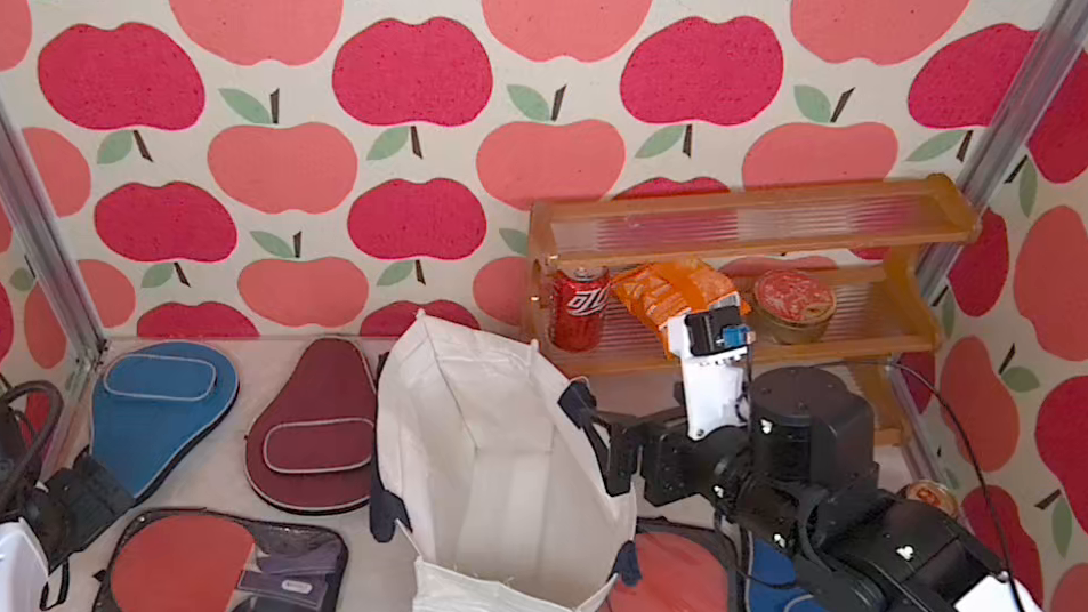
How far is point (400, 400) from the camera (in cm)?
90.5
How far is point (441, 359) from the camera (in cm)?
93.7
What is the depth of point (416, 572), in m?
0.713
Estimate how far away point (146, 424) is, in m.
1.099
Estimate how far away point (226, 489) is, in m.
1.060
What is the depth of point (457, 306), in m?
1.220
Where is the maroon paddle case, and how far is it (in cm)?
(315, 428), 106.7 cm
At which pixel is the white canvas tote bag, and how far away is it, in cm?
(480, 478), 106.3 cm
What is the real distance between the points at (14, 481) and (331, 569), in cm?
41.7
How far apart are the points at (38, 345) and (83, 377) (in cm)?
15.3
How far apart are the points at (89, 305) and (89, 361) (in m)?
0.094
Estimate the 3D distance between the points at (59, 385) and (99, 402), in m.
0.149
